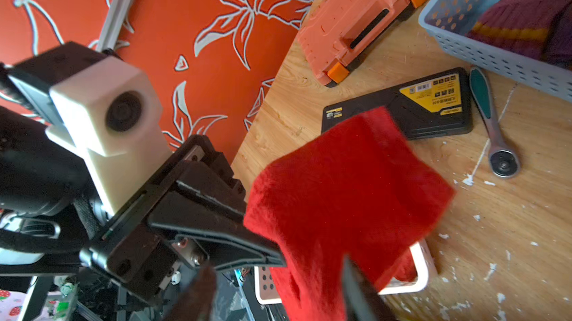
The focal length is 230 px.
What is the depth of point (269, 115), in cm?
70.4
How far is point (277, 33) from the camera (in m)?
0.735
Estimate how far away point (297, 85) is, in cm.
63.9
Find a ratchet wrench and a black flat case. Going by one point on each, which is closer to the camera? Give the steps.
Ratchet wrench: at (493, 128), depth ≈ 29.5 cm
Black flat case: at (419, 106), depth ≈ 35.3 cm
Compare the depths: 29.5 < 35.3
Closer: ratchet wrench
